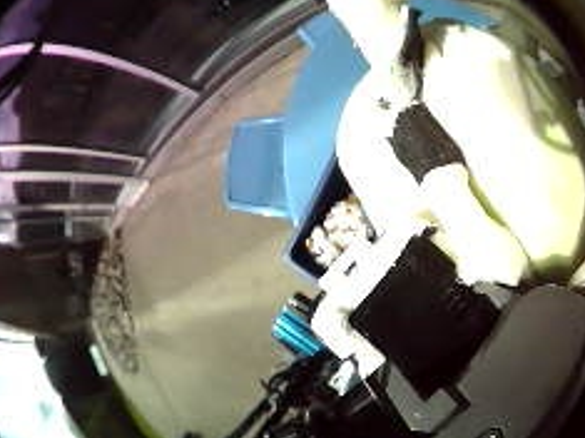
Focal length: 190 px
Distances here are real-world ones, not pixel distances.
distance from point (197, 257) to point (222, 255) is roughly 0.37 m
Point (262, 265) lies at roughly 1.40 m from the camera.
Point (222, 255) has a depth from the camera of 1.57 m.
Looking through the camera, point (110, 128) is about 1.21 m away.
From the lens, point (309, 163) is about 0.44 m away.
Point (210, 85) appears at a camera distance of 1.30 m.
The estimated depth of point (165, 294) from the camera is 2.06 m.
